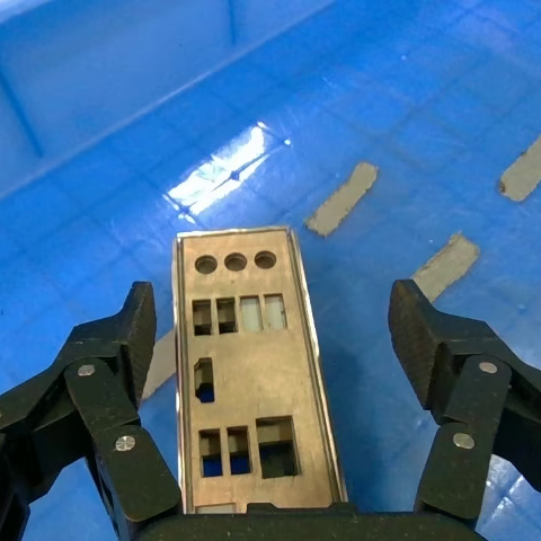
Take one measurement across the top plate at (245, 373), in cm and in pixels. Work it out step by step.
Actual size ~ 4.4 cm
Edge pixels: (177, 374), (319, 366)
Apparent size = sqrt((319 - 177)**2 + (374 - 366)**2) = 142 px
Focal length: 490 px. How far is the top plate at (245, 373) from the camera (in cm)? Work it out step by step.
Distance from the camera = focal length * actual size / apparent size = 490 * 4.4 / 142 = 15.2 cm
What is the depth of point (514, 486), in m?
0.15
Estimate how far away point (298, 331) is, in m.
0.16
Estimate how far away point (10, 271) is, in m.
0.19
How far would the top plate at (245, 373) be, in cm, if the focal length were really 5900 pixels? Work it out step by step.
Distance from the camera = focal length * actual size / apparent size = 5900 * 4.4 / 142 = 182.8 cm
